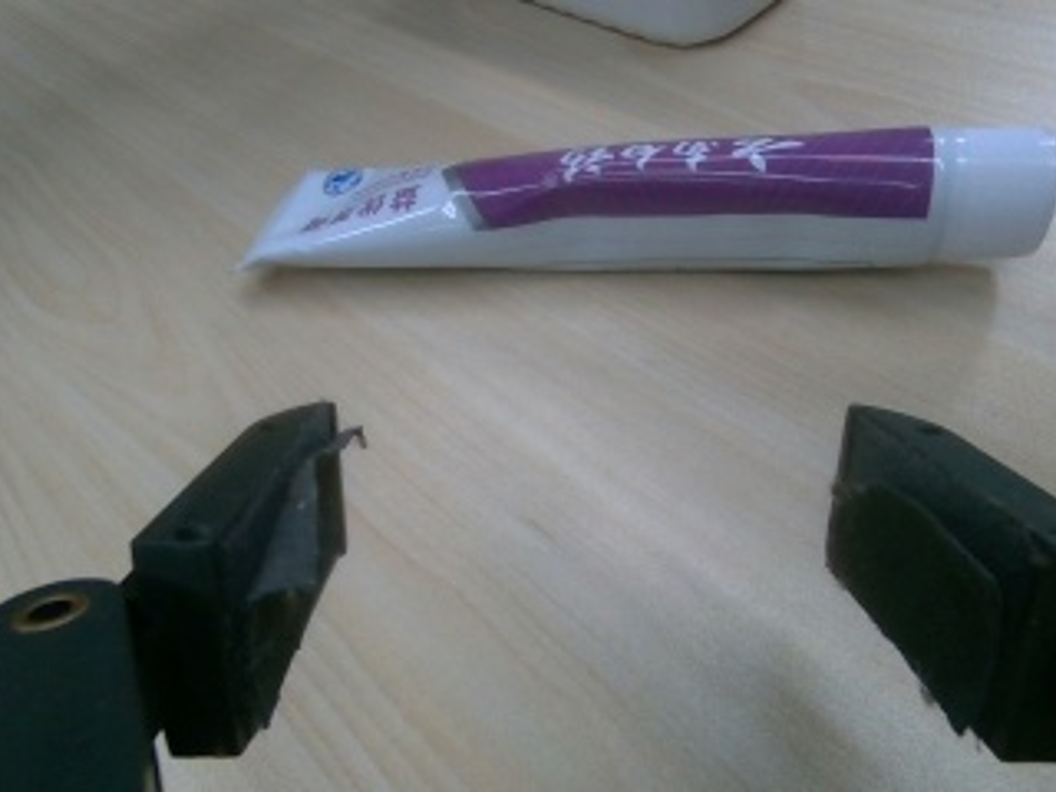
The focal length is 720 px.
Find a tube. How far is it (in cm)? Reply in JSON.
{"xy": [882, 196], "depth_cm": 15.1}
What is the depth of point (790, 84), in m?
0.23
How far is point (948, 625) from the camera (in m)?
0.07
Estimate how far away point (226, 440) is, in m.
0.18
